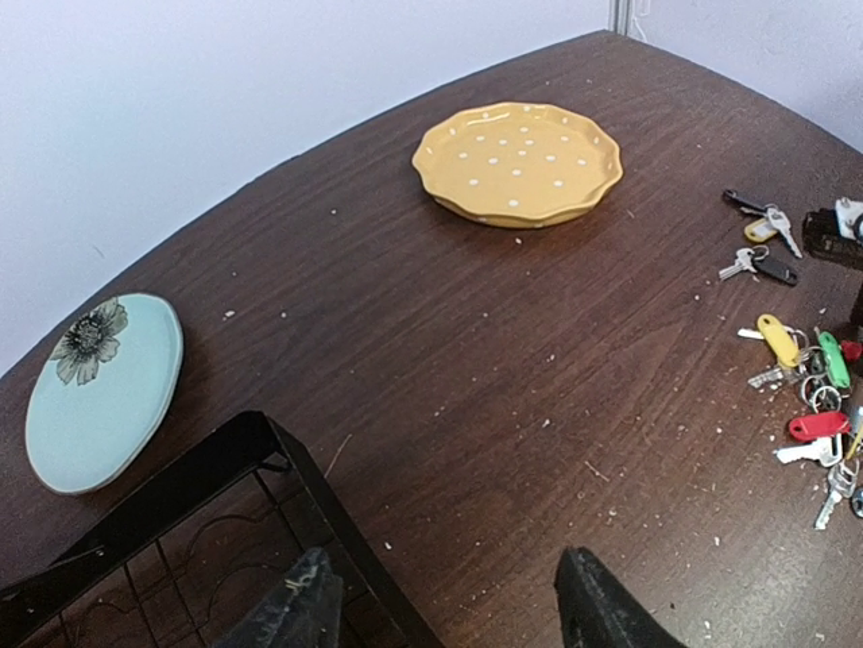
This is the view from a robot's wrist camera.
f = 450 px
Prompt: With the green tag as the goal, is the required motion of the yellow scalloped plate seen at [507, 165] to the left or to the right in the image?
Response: right

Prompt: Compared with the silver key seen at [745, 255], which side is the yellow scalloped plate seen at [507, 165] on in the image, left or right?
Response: left

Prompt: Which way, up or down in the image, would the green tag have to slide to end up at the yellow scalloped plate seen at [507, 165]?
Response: up

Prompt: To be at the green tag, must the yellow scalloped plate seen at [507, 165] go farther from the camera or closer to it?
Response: closer

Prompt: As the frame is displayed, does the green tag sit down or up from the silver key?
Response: down

